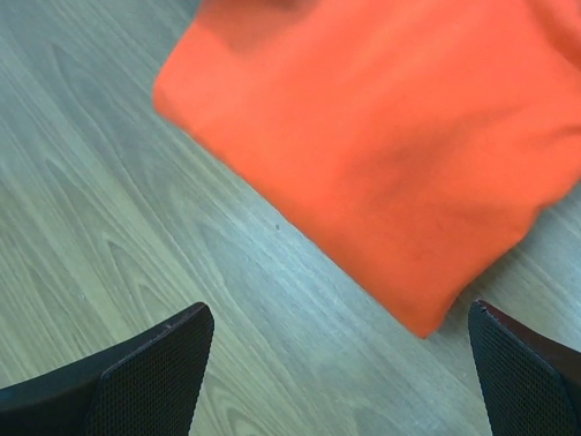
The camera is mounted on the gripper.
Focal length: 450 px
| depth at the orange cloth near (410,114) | 22 cm. |
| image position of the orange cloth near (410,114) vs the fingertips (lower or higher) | Higher. |
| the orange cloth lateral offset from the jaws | 3 cm right. |
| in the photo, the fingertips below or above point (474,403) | Above. |
